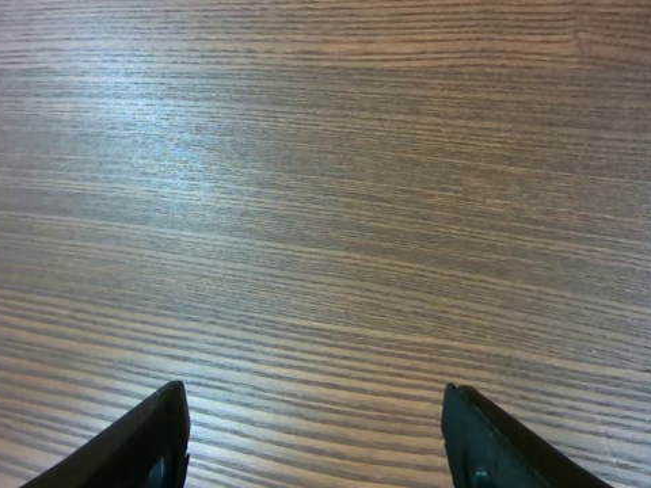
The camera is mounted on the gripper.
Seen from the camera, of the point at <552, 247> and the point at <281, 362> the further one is the point at <281, 362>.
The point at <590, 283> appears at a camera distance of eighteen centimetres.
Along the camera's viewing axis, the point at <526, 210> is eighteen centimetres out.
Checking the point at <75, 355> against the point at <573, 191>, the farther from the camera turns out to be the point at <75, 355>.
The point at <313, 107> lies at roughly twenty centimetres from the camera.
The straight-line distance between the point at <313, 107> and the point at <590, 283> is fourteen centimetres.
